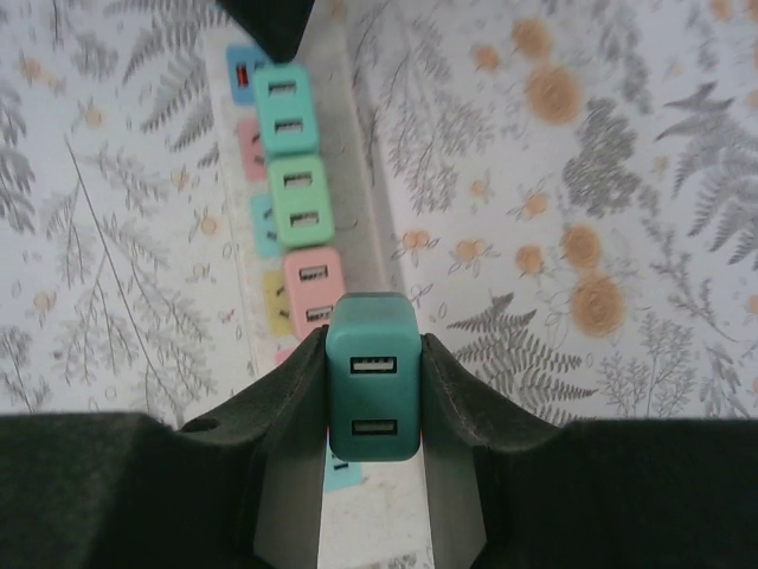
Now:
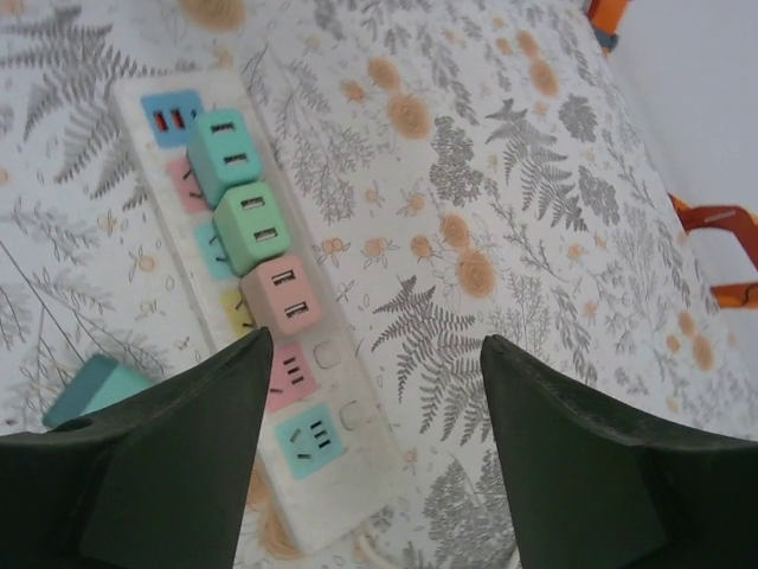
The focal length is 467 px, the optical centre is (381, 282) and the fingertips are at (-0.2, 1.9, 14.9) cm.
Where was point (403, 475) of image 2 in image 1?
[424, 529]
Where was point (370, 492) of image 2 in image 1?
[383, 536]
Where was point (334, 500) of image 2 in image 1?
[341, 532]
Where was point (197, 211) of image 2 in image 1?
[258, 179]
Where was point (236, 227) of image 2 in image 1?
[275, 204]
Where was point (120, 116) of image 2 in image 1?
[205, 66]
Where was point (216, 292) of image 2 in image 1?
[259, 271]
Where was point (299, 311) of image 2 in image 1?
[324, 315]
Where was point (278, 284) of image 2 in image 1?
[305, 280]
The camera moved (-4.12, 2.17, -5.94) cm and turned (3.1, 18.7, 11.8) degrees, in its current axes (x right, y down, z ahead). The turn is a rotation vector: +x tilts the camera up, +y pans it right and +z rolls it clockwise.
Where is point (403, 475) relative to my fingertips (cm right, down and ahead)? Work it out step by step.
In image 1: (424, 529)
Lens distortion: small
Corrected for the turn = (424, 529) rotated by (-3.1, -18.7, -11.8) degrees = (325, 565)
Parallax in y = 565 - 475 = 90 px
Pixels from centre = 565 - 282 = 283 px
Depth = (focal length * move down - pixels from centre * move ahead) / parallax = (467 * 2.17 - 283 * (-5.94)) / 90 = (1013.39 - (-1681.02)) / 90 = 2694.41 / 90 = 29.9 cm
Right of the camera = (x - centre x) * depth / focal length = (403 - 381) * 29.9 / 467 = 1.4 cm
Down from the camera = (y - centre y) * depth / focal length = (475 - 282) * 29.9 / 467 = 12.4 cm
Offset = (right, down, depth) - fingertips = (1.4, 12.4, 29.9) - (-0.2, 1.9, 14.9) = (1.6, 10.5, 15.0) cm
Between the fingers? no
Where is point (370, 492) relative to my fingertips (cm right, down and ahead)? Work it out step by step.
In image 1: (383, 536)
Lens distortion: small
Corrected for the turn = (383, 536) rotated by (-3.1, -18.7, -11.8) degrees = (284, 590)
Parallax in y = 590 - 492 = 98 px
Pixels from centre = 590 - 282 = 308 px
Depth = (focal length * move down - pixels from centre * move ahead) / parallax = (467 * 2.17 - 308 * (-5.94)) / 98 = (1013.39 - (-1829.52)) / 98 = 2842.91 / 98 = 29.0 cm
Right of the camera = (x - centre x) * depth / focal length = (370 - 381) * 29.0 / 467 = -0.7 cm
Down from the camera = (y - centre y) * depth / focal length = (492 - 282) * 29.0 / 467 = 13.0 cm
Offset = (right, down, depth) - fingertips = (-0.7, 13.0, 29.0) - (-0.2, 1.9, 14.9) = (-0.5, 11.1, 14.1) cm
Between the fingers? no
